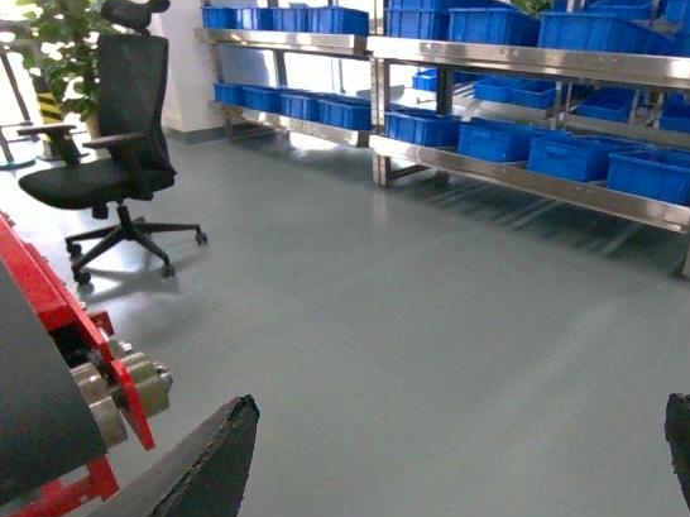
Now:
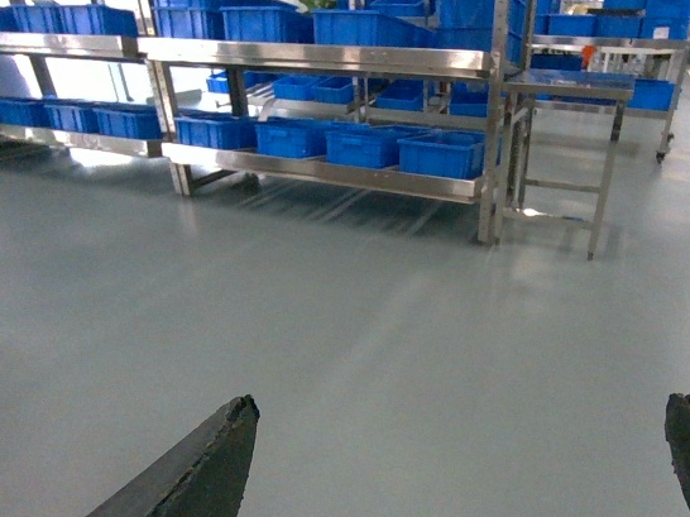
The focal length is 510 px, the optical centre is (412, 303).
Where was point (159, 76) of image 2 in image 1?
[379, 72]
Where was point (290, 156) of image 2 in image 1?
[489, 159]
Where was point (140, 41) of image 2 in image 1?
[369, 39]
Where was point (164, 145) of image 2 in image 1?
[372, 137]
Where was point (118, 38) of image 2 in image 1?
[351, 37]
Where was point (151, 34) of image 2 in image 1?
[379, 34]
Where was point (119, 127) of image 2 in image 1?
[336, 117]
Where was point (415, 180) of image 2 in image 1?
[621, 198]
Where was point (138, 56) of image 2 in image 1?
[365, 53]
